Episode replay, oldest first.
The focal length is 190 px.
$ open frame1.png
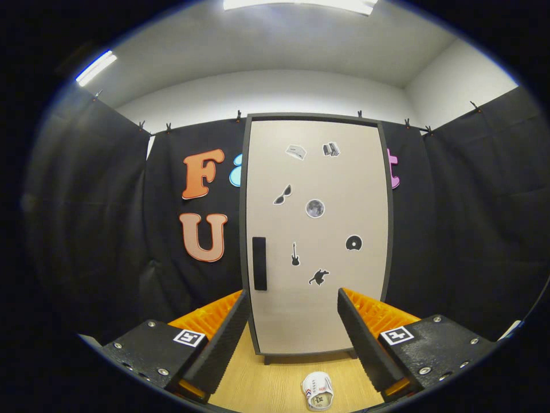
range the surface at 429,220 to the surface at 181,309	1.696 m
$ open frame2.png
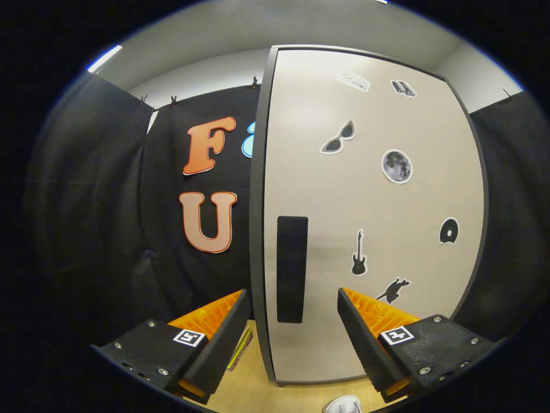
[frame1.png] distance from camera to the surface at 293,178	0.458 m
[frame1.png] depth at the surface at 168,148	1.048 m
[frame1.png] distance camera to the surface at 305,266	0.437 m
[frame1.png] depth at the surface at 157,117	1.208 m
